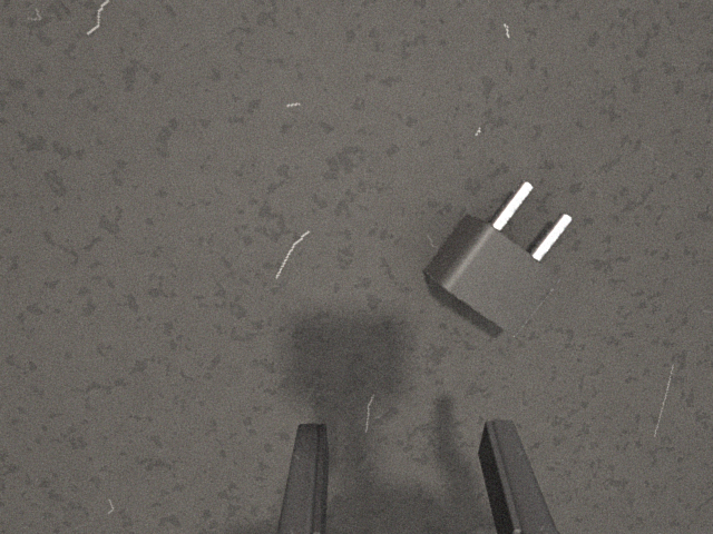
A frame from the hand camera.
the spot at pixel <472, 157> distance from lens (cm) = 15.8
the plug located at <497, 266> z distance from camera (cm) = 14.7
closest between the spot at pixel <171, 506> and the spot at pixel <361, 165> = spot at pixel <361, 165>
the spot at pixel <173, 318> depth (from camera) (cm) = 15.7
